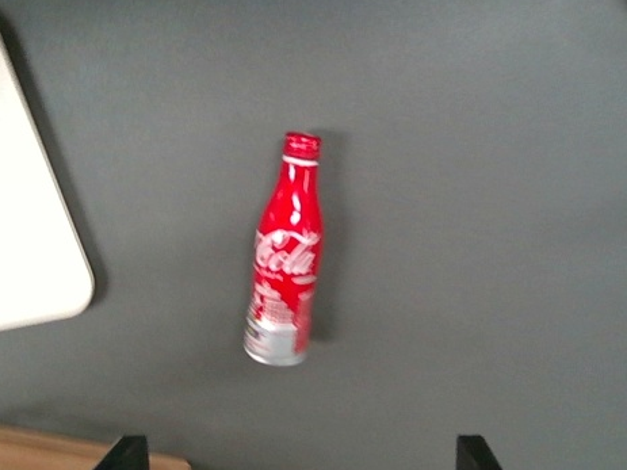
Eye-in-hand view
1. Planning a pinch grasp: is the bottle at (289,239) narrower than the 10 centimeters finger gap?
Yes.
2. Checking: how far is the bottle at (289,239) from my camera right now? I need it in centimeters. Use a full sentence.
The camera is separated from the bottle at (289,239) by 39.0 centimeters.
